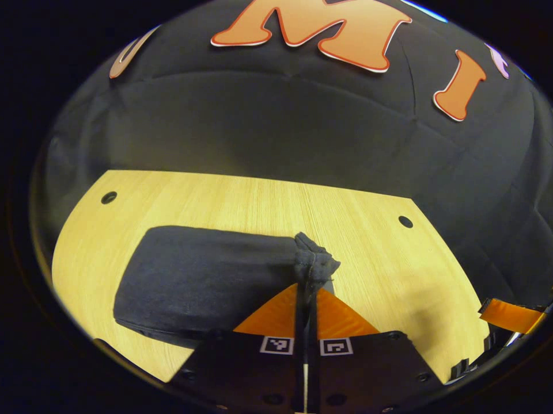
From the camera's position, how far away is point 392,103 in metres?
0.247

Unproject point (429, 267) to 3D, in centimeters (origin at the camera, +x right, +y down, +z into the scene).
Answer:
(36.2, 17.0, 30.8)

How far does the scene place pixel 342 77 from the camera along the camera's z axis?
0.220 metres

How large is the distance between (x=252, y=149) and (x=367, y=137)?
24.9 cm

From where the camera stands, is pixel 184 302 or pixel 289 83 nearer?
pixel 184 302

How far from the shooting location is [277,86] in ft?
0.833

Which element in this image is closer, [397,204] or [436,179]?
[436,179]

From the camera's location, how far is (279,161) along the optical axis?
0.407 metres

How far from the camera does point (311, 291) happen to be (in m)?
0.122

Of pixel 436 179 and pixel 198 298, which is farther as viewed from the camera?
pixel 436 179

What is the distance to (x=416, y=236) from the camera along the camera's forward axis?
0.398 m

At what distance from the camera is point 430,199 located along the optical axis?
463 millimetres

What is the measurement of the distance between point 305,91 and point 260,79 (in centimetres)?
8.2

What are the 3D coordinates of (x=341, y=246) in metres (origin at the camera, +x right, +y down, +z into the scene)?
(0.120, 0.086, 0.323)

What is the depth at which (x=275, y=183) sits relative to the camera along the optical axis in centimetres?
44.8

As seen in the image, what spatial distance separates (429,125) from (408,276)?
0.387 meters

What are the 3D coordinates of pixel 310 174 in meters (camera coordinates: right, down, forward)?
(0.081, -0.090, 0.433)

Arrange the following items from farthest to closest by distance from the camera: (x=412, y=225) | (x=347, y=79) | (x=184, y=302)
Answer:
(x=412, y=225), (x=347, y=79), (x=184, y=302)

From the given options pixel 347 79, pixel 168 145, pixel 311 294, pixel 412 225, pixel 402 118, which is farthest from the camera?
pixel 412 225

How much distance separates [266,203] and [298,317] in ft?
1.010

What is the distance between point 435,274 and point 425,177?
311 millimetres

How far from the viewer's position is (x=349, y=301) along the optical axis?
232 mm

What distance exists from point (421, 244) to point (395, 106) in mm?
403
